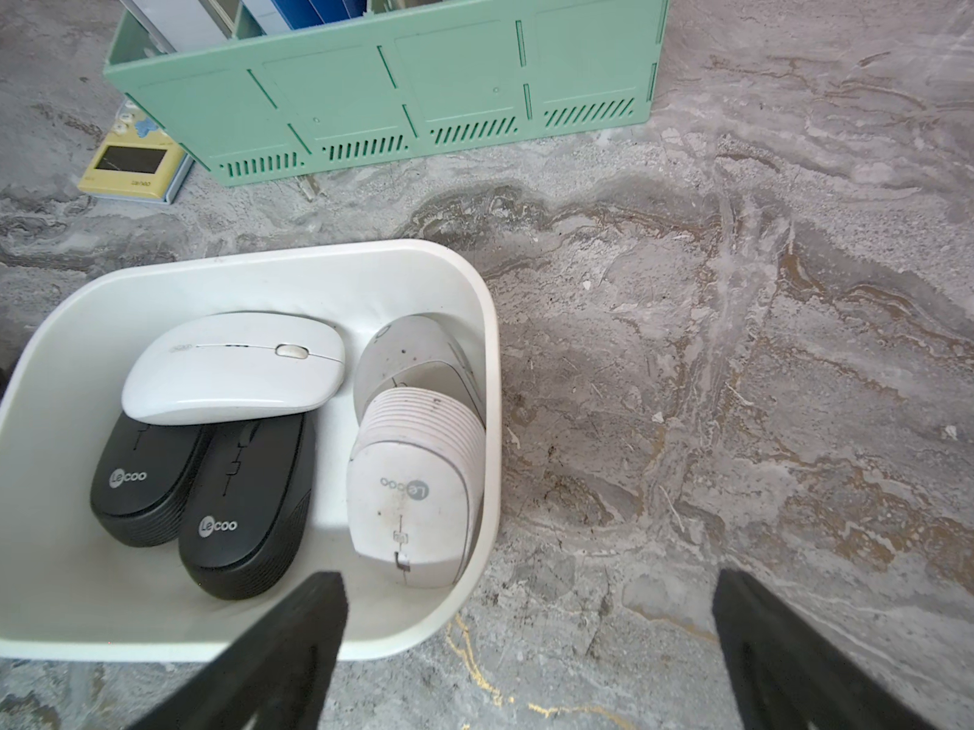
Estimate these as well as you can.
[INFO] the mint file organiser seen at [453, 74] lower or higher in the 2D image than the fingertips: higher
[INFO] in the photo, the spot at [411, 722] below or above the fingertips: below
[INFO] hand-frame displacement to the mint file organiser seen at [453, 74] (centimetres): left by 5.1 / up by 12.2 / forward by 23.5
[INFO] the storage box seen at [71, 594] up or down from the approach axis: down
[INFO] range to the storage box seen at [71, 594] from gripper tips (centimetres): 24.9
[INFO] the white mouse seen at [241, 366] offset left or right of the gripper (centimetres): left by 15.7
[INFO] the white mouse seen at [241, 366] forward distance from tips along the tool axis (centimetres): 13.1
